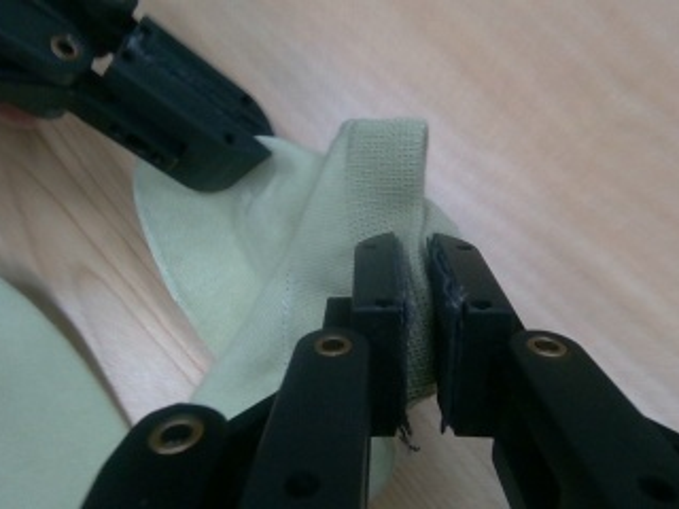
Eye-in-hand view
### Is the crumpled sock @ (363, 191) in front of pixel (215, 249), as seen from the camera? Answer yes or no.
yes

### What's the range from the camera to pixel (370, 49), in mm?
approximately 177 mm

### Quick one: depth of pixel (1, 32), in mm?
approximately 91 mm

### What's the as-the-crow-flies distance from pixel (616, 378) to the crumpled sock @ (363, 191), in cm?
approximately 9.4 cm

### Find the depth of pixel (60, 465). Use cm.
approximately 12.1 cm

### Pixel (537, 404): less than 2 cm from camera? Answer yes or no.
no

